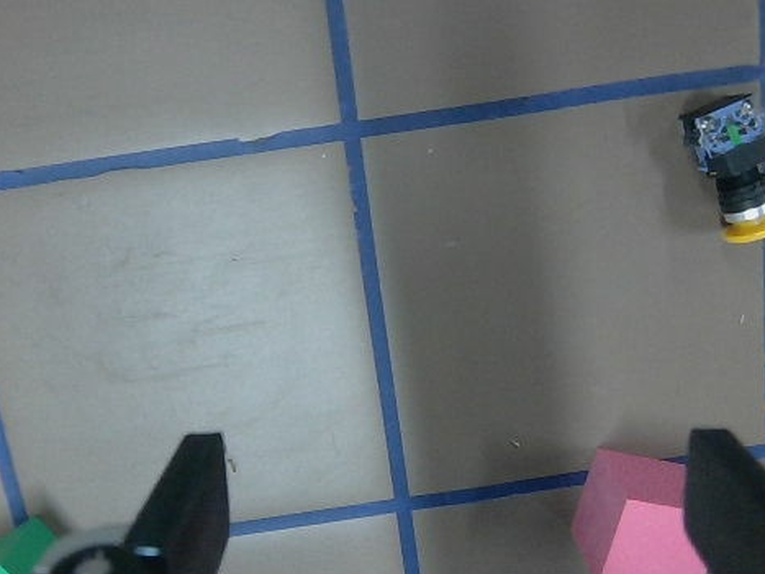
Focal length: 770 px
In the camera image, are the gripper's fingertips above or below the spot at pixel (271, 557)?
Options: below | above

above

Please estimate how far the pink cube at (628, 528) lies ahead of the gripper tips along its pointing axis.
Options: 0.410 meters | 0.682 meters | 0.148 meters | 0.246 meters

0.246 meters

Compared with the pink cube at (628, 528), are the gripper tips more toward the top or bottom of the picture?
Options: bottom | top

top

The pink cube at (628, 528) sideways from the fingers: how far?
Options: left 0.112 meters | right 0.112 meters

right 0.112 meters

